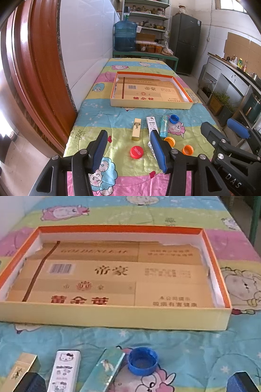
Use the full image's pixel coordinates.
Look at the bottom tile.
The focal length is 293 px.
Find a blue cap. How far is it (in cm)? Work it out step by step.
Pixel: (143, 360)
Edge pixels: (126, 361), (158, 361)
Apparent size = 158 − 126 = 32 px
Actual size ≈ 3.2 cm
Distance = focal length × actual size / apparent size = 293 × 3.2 / 32 = 29.3 cm
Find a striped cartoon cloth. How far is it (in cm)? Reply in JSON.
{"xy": [239, 353], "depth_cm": 30.7}
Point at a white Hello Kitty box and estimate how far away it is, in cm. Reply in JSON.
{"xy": [64, 384], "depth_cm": 26.1}
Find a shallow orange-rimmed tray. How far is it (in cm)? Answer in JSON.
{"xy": [106, 316], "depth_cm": 32.5}
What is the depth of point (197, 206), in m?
0.693
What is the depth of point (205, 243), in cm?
47.2
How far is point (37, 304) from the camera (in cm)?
32.0
